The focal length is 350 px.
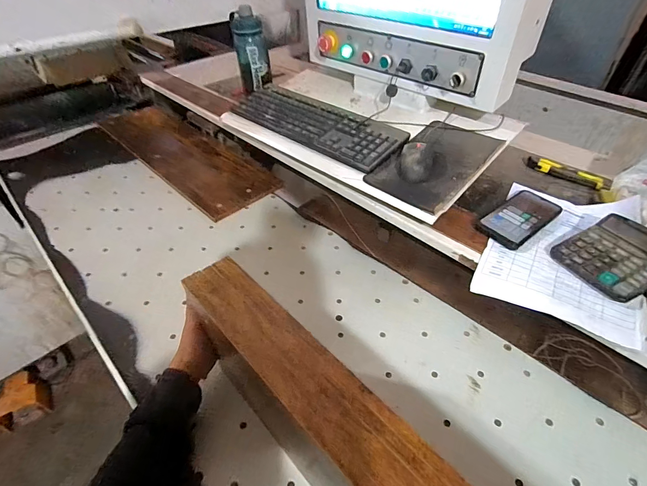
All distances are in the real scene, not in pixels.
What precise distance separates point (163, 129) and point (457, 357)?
3.601ft

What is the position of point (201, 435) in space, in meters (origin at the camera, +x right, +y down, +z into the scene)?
(-0.163, 0.258, 0.468)

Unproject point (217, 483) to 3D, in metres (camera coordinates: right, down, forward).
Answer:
(-0.131, 0.295, 0.430)

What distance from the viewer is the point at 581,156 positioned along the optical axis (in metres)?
0.761

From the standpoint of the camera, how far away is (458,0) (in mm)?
606

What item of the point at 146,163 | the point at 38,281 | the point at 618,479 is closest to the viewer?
the point at 618,479

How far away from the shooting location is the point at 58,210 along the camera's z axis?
83.0cm

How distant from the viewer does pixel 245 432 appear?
0.474 m

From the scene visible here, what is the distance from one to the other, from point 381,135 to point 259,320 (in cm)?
48.3

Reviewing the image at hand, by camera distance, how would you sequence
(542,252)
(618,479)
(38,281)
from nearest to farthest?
1. (618,479)
2. (542,252)
3. (38,281)

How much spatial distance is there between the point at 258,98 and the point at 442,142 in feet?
1.524

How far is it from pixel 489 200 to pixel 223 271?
504 mm

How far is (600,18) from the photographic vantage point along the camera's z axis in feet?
3.741

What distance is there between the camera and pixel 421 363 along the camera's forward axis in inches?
21.66

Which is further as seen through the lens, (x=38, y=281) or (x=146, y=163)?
(x=38, y=281)

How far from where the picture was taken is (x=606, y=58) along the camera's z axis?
3.819 ft

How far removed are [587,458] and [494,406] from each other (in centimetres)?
11.5

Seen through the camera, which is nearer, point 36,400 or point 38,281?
point 38,281

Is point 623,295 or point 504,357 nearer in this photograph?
point 623,295

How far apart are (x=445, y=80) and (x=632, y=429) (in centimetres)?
63.3

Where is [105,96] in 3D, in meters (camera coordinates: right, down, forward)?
(-0.933, -0.625, 1.495)

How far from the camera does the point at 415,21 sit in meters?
0.679

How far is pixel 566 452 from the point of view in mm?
455
